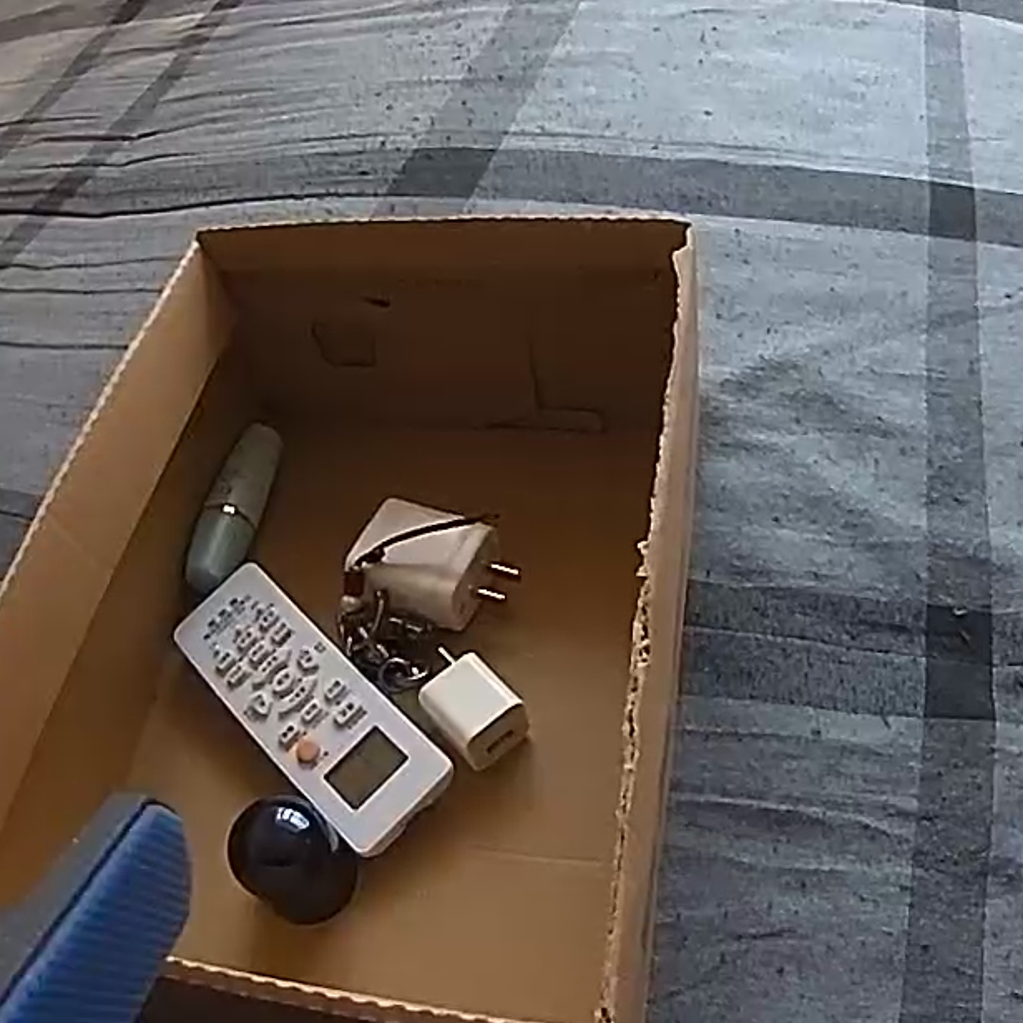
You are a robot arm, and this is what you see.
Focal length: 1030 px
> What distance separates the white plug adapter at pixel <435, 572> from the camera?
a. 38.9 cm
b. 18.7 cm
a.
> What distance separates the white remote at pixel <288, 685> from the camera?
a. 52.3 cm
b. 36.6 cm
b.
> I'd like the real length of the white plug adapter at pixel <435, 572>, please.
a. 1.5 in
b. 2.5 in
b.
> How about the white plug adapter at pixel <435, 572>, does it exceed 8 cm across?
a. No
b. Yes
a.
